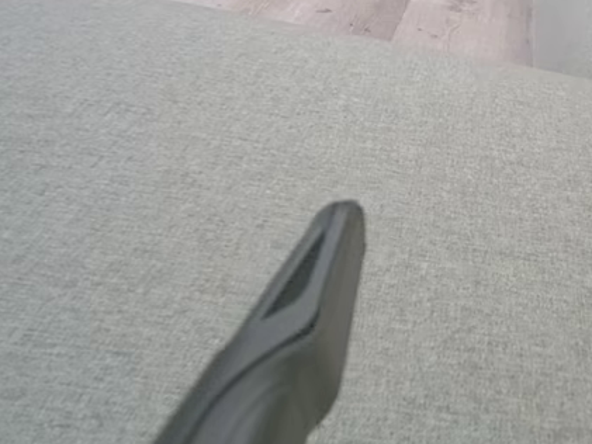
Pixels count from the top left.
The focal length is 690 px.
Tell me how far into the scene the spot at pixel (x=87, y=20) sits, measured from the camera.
15.4 inches

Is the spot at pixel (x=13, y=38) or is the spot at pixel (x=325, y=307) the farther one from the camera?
The spot at pixel (x=13, y=38)

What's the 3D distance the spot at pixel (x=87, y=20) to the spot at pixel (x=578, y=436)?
12.7 inches

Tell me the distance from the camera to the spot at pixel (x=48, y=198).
10.0 inches

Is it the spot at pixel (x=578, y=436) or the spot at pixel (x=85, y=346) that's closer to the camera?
The spot at pixel (x=578, y=436)

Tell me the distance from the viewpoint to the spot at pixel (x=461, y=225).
9.6 inches

